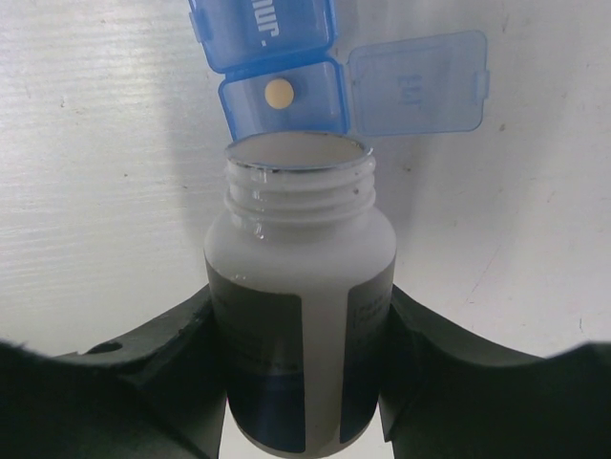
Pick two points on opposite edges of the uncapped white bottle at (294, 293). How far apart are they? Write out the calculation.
True span ≈ 4.6 cm
Opposite edges: (209, 284), (389, 305)
Span in the image = √((389 − 209)² + (305 − 284)²) = 181 px
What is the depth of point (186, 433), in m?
0.080
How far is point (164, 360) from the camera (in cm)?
7.1
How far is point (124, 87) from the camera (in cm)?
13.1
